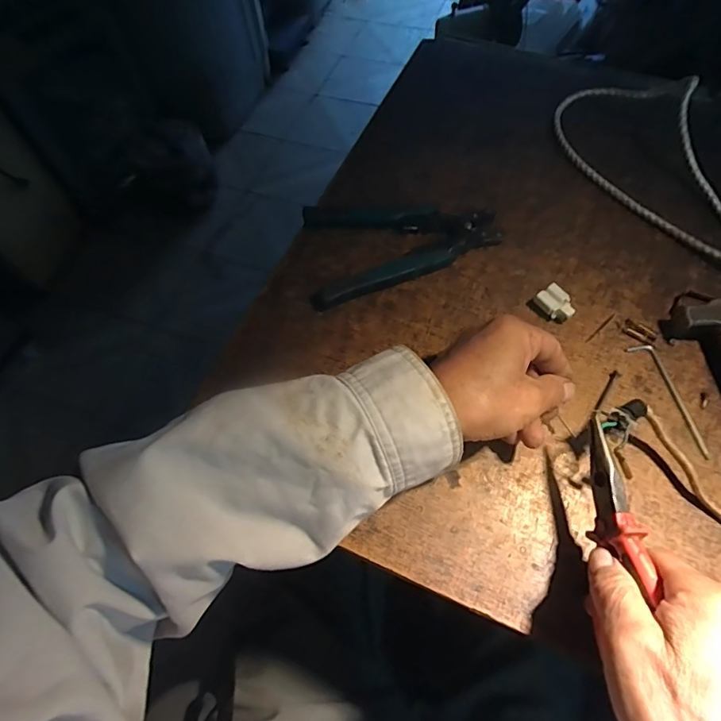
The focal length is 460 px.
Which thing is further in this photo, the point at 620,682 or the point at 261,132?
the point at 261,132

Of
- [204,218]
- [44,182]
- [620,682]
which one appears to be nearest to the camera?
[620,682]

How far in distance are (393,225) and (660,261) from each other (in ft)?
0.81

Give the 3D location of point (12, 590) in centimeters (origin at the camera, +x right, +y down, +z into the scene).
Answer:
(-16.8, 11.1, 22.2)

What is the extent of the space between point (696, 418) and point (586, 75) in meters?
0.46

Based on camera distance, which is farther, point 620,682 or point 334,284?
point 334,284

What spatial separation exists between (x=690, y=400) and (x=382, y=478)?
263 mm

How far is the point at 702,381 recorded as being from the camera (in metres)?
0.36

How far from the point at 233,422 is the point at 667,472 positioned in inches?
12.14

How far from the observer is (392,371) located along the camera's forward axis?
11.00 inches

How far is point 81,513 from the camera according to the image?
249 millimetres

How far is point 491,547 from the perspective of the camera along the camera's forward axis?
31.4 centimetres

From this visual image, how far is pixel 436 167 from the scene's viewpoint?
0.47 m

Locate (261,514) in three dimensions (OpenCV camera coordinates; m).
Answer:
(-0.057, 0.090, 0.267)

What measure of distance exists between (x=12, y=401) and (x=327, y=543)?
1.13 metres

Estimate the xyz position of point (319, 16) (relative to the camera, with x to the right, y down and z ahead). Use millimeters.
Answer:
(-161, -1359, 1821)

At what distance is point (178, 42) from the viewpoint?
1.28 metres

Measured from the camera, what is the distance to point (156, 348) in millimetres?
1292

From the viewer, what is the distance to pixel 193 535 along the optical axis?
24.5cm

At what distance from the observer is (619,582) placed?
248 mm

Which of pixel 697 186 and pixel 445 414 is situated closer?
pixel 445 414

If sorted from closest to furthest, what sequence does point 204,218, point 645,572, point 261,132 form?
point 645,572, point 204,218, point 261,132

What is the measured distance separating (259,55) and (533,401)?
5.771 ft
